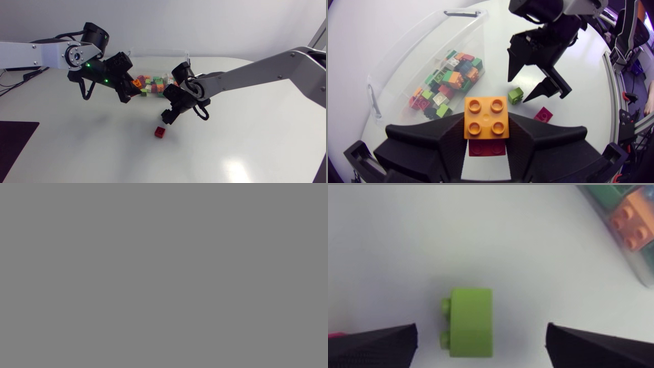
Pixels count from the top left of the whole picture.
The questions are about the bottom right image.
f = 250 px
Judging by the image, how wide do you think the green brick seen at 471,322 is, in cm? 2.0 centimetres
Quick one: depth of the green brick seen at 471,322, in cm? 11.0 centimetres
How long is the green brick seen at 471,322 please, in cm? 3.1 centimetres
